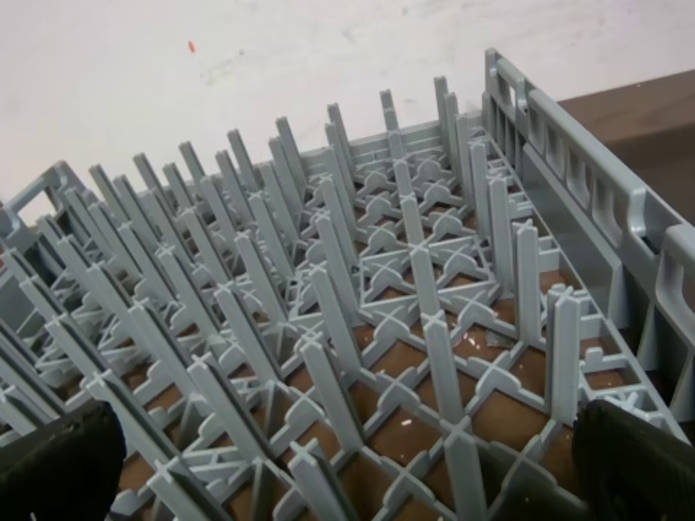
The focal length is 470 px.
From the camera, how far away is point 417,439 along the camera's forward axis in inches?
9.89

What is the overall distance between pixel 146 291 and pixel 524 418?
0.317m

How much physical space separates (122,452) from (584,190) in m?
0.283

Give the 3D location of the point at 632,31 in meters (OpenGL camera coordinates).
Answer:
(0.316, 0.255, -0.521)

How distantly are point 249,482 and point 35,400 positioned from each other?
0.544 feet

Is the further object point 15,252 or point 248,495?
point 15,252

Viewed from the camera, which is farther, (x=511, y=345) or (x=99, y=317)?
(x=99, y=317)

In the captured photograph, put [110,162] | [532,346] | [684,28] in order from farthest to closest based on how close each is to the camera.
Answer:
1. [110,162]
2. [684,28]
3. [532,346]

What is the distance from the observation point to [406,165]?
44.3cm

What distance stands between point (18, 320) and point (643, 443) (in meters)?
0.490

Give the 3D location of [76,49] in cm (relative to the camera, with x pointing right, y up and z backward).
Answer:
(-31.5, 24.4, -53.7)

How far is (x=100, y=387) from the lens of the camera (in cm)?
22.0

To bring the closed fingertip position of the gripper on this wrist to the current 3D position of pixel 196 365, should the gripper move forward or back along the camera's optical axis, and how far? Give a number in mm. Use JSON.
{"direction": "forward", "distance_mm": 118}

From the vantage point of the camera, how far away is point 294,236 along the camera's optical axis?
0.432 metres

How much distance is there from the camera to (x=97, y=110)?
22.53 inches

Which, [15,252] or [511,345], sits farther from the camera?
[15,252]

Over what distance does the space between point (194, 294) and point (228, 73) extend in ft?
1.082

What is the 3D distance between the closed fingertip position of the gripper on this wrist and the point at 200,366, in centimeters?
13.5

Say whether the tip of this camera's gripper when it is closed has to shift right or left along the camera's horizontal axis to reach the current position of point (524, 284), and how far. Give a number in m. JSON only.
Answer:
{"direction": "right", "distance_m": 0.098}

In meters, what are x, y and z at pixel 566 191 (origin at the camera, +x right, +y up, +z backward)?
(0.144, 0.045, -0.310)

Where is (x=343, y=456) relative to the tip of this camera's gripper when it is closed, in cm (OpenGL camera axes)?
(0.0, -6.9, -15.2)

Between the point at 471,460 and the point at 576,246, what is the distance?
0.191 metres

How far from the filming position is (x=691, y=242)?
0.188 meters

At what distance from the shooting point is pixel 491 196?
28.3cm

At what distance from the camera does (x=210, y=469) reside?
0.255 meters

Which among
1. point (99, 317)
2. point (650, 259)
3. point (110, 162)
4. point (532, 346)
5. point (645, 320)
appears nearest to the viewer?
point (650, 259)

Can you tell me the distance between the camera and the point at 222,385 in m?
0.221
